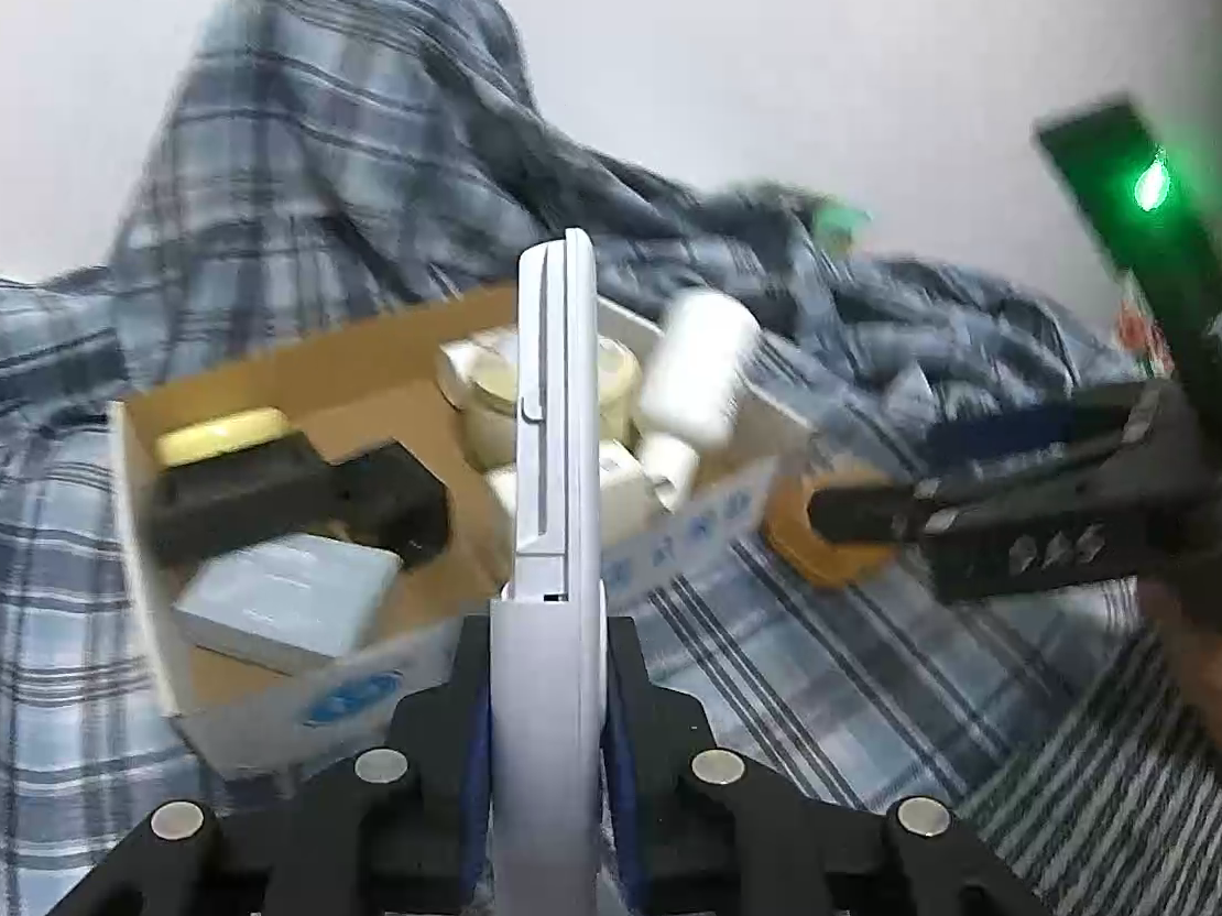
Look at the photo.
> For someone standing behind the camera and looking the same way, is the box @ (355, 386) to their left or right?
left
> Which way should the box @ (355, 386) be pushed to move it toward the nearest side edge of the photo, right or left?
left
